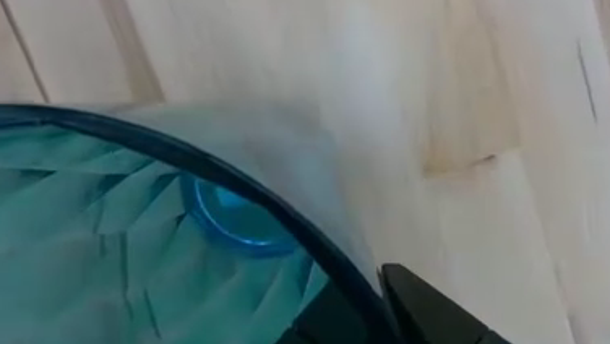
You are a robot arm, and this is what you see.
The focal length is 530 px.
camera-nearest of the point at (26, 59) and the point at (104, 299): the point at (104, 299)
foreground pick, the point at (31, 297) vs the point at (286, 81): the point at (31, 297)
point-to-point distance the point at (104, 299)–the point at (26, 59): 12.7 centimeters
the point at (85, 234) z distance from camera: 12.7 centimeters
